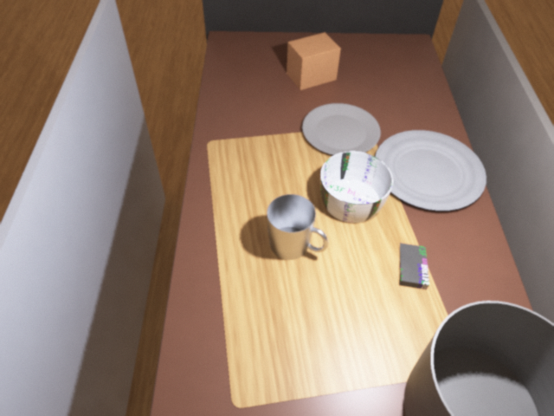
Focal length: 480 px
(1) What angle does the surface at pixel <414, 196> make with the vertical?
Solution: 77 degrees
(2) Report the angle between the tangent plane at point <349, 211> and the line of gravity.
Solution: 5 degrees
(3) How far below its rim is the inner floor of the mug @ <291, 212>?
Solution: 10 centimetres
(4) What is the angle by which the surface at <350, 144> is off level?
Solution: 1 degree
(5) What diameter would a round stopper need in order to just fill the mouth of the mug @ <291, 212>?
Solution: 9 centimetres
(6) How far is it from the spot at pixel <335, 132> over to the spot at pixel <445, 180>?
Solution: 28 centimetres
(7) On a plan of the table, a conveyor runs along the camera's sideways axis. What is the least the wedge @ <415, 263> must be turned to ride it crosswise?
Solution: 8 degrees
